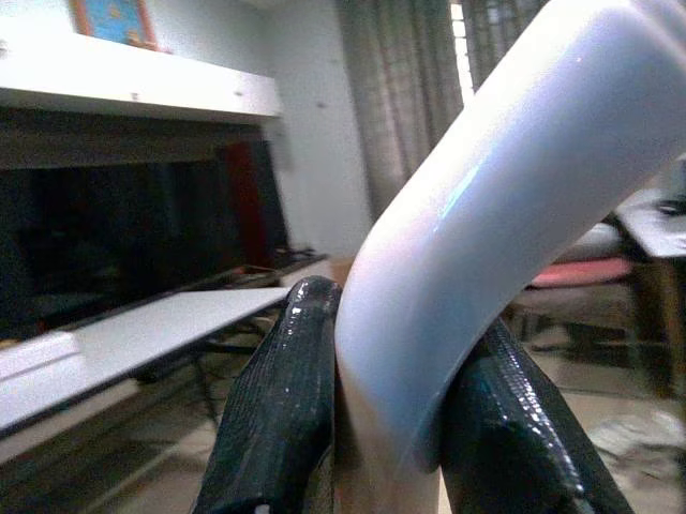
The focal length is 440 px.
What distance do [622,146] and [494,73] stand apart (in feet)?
0.07

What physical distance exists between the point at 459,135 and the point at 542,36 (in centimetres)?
1.8

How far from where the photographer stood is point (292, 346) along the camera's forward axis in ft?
0.20

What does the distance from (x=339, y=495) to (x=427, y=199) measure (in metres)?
0.05

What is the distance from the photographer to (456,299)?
0.06 m

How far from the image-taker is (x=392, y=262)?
0.06 metres

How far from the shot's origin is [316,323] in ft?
0.22

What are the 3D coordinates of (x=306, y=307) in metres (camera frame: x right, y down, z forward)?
(-0.006, 0.008, 0.069)

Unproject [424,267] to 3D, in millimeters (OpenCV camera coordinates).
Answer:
(11, 2, 60)

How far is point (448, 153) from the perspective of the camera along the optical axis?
0.209ft

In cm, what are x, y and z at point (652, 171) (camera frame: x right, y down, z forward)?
(4.5, -1.2, 6.3)

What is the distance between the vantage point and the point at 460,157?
2.42 inches

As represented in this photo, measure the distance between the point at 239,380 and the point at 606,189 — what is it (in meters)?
0.06

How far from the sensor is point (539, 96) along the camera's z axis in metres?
0.06

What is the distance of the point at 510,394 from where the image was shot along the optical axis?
0.06m

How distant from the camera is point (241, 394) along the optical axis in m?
0.06
